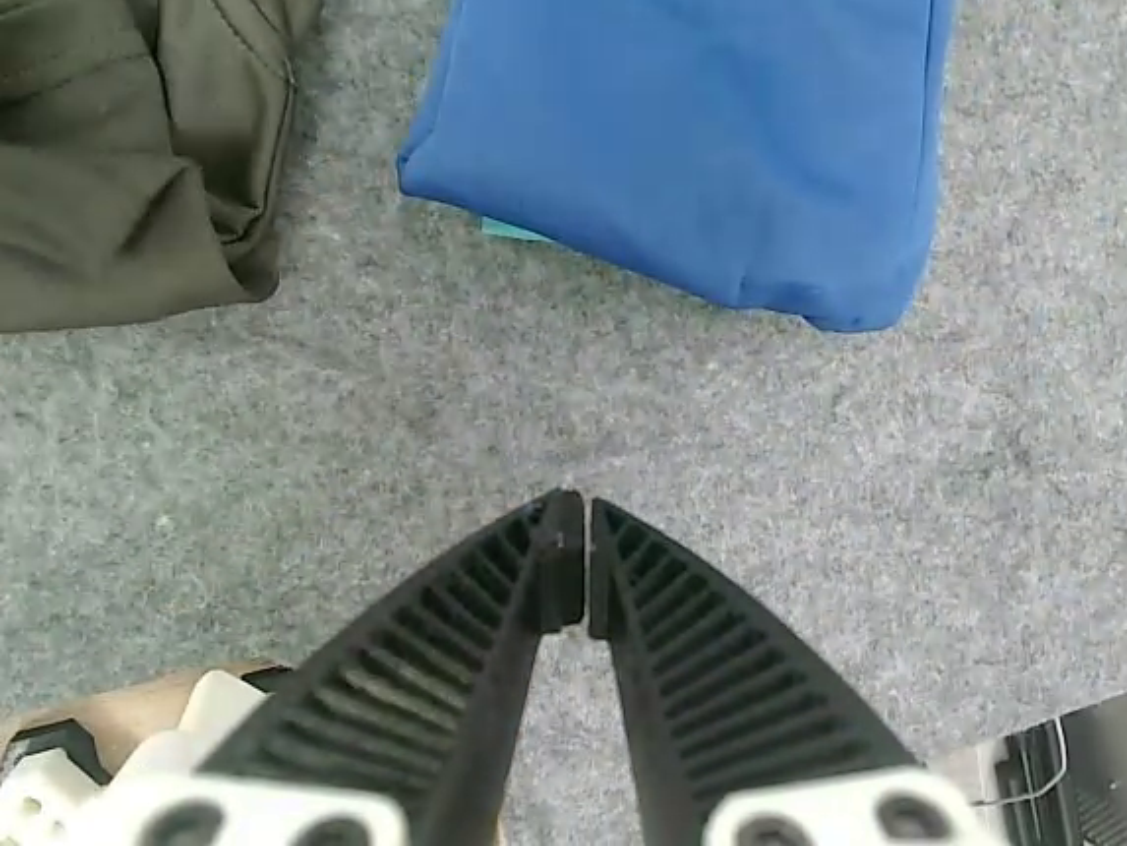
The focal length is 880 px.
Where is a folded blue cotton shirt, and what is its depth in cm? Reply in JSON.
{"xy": [689, 79], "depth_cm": 23.7}
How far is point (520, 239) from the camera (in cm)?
26.5
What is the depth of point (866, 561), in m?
0.309
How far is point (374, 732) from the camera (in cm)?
8.5
